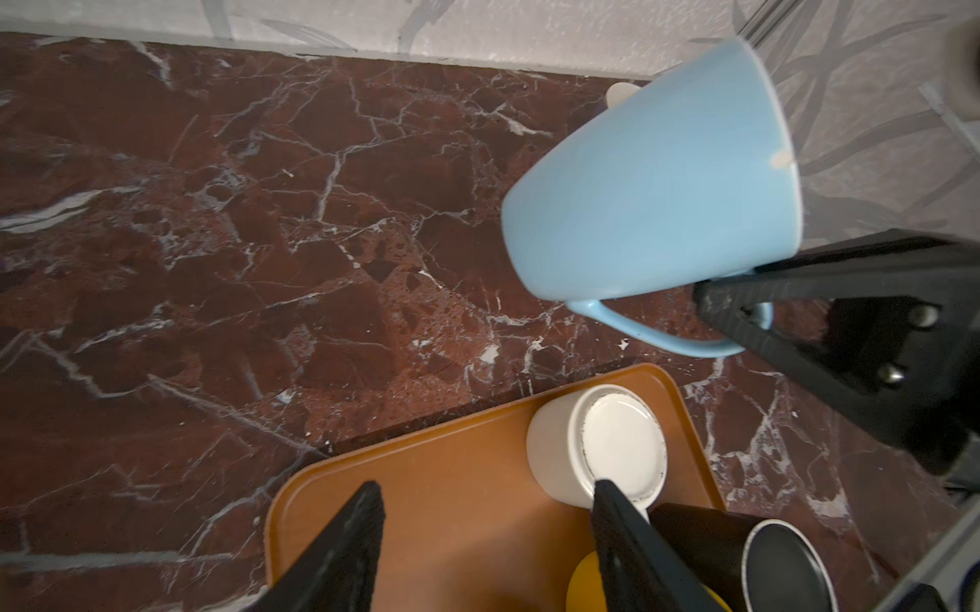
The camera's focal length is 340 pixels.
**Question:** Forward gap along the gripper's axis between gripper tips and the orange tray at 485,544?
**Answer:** About 10.2cm

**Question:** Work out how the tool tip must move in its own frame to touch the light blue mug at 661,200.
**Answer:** Right: 6.3cm / up: 6.4cm / forward: 6.3cm

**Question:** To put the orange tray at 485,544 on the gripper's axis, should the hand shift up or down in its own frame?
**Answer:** Down

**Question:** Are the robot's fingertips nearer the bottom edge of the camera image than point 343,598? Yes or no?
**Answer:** No

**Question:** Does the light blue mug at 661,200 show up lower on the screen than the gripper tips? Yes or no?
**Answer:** No

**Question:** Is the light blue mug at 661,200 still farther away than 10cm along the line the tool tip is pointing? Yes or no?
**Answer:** No

